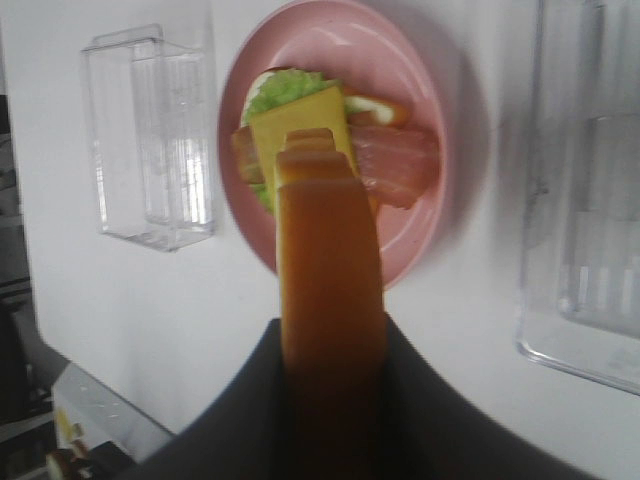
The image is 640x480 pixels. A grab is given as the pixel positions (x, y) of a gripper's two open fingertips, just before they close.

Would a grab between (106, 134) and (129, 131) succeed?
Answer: Yes

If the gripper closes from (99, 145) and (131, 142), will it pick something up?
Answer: Yes

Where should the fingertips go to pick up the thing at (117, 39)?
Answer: [[102, 140], [126, 141]]

